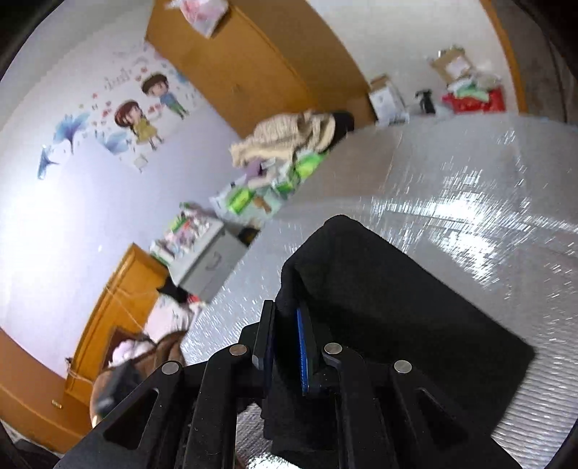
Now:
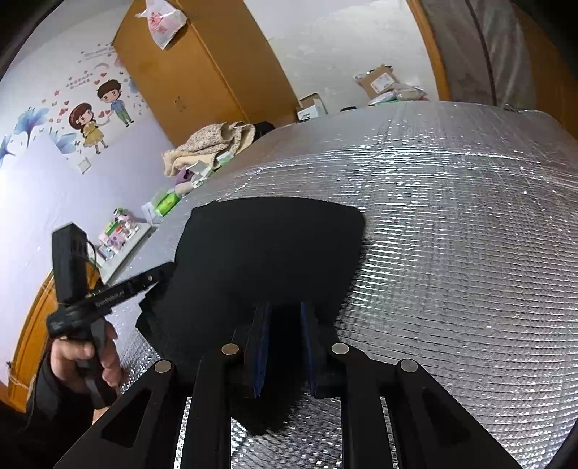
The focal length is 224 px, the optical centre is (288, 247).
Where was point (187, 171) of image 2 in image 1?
[261, 168]
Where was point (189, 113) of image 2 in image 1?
[252, 100]
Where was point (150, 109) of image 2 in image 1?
[206, 98]
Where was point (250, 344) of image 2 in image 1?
on the gripper
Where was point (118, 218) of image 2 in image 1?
[185, 213]
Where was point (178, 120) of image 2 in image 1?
[239, 108]
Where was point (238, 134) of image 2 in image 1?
[316, 126]
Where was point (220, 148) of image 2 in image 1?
[298, 142]
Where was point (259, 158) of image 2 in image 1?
[367, 178]
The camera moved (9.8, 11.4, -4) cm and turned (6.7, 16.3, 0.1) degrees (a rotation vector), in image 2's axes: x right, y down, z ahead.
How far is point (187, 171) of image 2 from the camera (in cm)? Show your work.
In image 1: (261, 168)
Lens distortion: too large to triangulate
Depth by eye ≈ 93.5 cm
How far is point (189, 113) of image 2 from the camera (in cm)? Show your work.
In image 1: (252, 100)
Lens distortion: too large to triangulate
Depth by eye ≈ 112.2 cm
